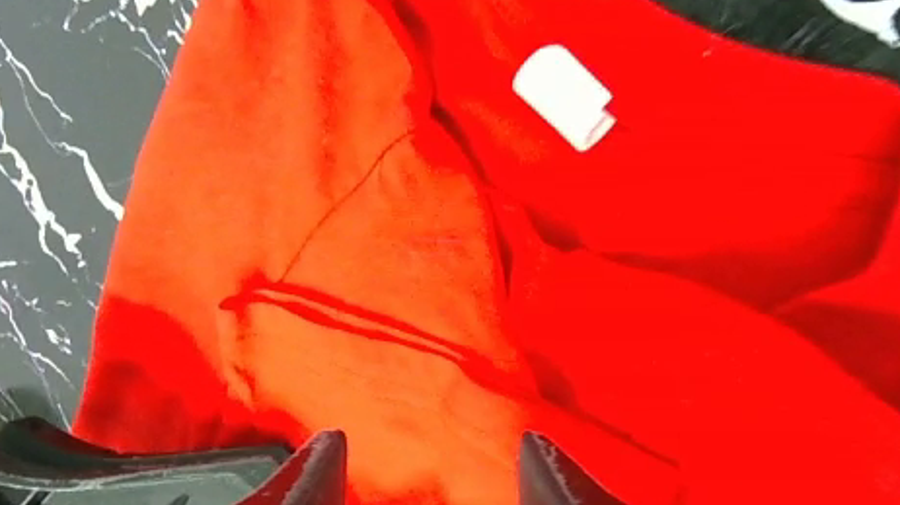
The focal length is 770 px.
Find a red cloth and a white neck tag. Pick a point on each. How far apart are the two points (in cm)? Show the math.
Red cloth: pixel (684, 268), depth ≈ 18.7 cm
White neck tag: pixel (563, 96), depth ≈ 19.3 cm
Gap in the image plane ≈ 5.3 cm
Depth gap = 19.3 - 18.7 = 0.6 cm
Straight-line distance = √(gap in the image plane² + depth gap²) = √(5.3² + 0.6²) = 5.3 cm
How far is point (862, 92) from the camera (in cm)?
16.1
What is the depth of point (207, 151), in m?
0.253
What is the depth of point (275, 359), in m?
0.262
